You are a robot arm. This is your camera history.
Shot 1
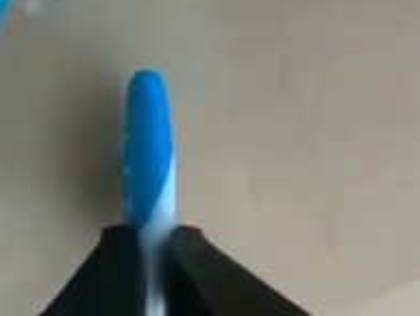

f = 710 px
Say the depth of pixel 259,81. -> 116mm
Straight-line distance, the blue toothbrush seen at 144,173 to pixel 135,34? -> 21mm
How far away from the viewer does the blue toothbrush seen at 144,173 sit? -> 106mm
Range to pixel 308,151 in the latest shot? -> 126mm
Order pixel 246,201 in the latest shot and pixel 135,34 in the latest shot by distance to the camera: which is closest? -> pixel 135,34 in the latest shot
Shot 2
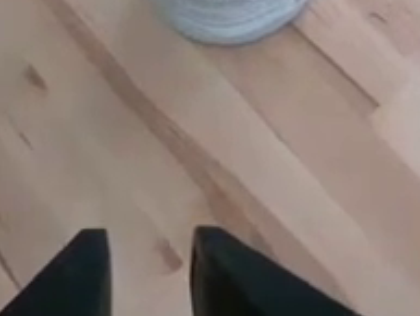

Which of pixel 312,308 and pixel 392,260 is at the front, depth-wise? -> pixel 312,308
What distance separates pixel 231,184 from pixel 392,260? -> 97mm
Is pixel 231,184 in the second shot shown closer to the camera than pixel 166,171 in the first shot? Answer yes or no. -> no
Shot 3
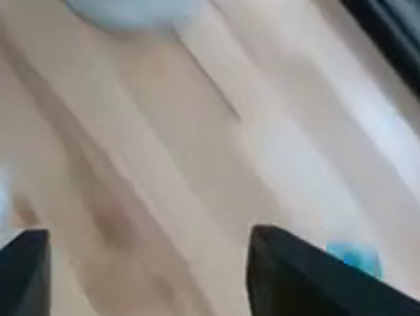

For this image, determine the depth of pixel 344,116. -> 479mm
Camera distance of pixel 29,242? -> 98mm
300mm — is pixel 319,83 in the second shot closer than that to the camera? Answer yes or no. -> no
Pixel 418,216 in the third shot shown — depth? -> 468mm
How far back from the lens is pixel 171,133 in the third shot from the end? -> 109mm
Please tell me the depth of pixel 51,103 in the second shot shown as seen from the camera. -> 443mm
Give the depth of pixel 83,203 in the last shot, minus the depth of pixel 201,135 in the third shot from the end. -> 270mm
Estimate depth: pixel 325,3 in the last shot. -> 516mm
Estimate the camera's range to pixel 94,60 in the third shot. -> 427mm
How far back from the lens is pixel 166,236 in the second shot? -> 416mm
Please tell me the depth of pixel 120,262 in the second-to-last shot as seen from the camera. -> 413mm
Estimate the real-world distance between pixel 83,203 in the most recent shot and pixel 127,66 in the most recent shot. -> 96mm
